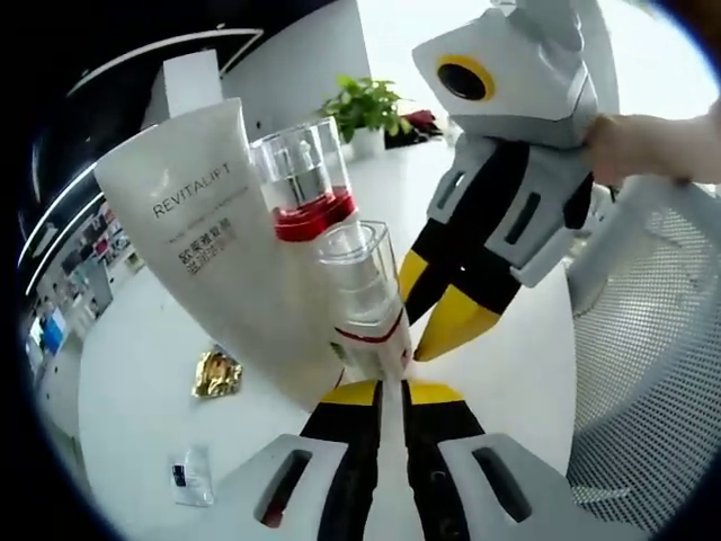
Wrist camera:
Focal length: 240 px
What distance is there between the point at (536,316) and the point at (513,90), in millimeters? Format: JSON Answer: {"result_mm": 181}
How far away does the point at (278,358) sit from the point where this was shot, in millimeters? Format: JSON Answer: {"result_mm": 95}
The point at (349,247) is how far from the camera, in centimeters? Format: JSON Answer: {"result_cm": 8.5}
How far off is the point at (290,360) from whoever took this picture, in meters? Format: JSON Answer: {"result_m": 0.101}
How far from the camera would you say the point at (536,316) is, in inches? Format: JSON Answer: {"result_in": 7.0}
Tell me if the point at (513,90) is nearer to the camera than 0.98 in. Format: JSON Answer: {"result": false}
